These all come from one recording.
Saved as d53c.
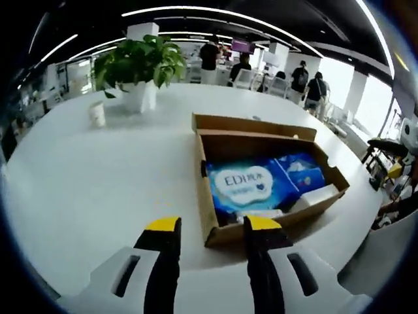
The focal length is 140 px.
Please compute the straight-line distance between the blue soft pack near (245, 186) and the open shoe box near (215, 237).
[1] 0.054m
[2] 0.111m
2
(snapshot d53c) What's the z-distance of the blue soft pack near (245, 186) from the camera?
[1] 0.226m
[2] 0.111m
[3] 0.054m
1
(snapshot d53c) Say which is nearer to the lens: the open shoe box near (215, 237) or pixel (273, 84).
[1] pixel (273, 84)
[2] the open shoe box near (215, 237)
2
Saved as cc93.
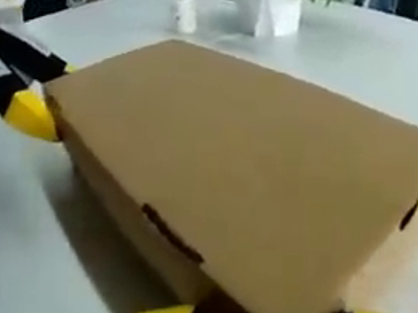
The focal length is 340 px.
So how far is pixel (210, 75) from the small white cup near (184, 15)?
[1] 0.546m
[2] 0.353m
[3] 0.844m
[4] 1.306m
1
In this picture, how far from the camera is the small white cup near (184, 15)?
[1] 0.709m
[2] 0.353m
1
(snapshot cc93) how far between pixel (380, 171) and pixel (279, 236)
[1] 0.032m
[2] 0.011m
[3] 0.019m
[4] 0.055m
4
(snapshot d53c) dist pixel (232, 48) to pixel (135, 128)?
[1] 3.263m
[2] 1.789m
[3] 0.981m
1
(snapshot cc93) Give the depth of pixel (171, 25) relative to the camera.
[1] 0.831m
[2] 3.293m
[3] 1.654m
1
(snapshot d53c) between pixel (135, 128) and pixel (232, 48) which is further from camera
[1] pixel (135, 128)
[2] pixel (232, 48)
2
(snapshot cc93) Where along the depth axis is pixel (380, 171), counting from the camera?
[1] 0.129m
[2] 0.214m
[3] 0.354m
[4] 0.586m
1
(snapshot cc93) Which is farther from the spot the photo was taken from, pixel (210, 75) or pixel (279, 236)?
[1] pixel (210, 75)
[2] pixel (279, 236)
1
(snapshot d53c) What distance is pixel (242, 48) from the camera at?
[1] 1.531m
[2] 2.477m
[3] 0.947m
2
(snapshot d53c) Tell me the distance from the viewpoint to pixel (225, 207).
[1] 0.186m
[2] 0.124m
1
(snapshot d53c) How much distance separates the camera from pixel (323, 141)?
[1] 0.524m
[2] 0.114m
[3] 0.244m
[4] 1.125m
1
